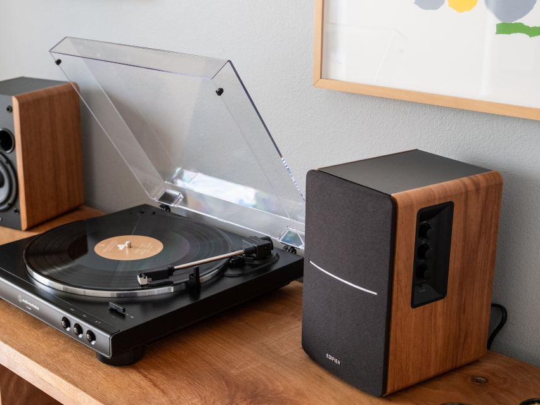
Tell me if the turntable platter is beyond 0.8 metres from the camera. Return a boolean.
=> true
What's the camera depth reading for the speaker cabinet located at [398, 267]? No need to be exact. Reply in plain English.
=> Depth: 1.0 metres.
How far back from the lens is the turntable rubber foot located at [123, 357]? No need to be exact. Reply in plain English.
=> Its depth is about 1.1 metres.
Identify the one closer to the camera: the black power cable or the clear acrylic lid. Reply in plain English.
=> The black power cable, by the look of it.
